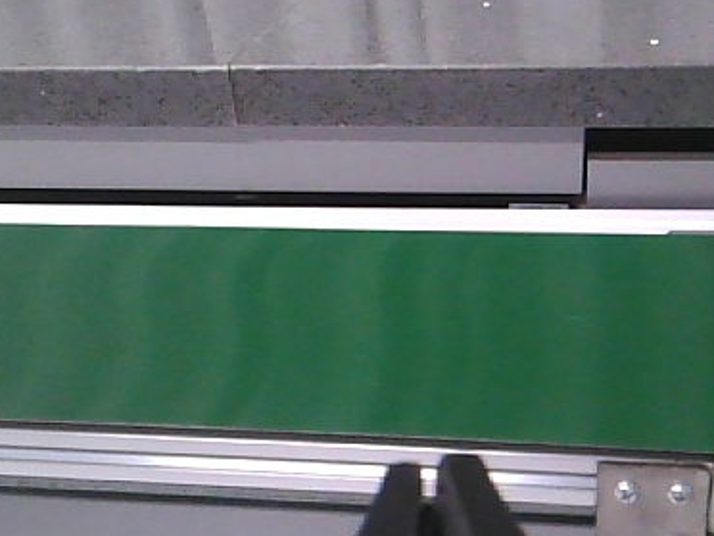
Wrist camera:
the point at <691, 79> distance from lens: 54.5 centimetres.
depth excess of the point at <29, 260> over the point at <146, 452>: 11.6 centimetres.
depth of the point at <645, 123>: 56.3 centimetres.
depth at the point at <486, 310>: 36.8 centimetres.
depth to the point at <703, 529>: 28.8 centimetres.
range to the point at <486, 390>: 32.1 centimetres.
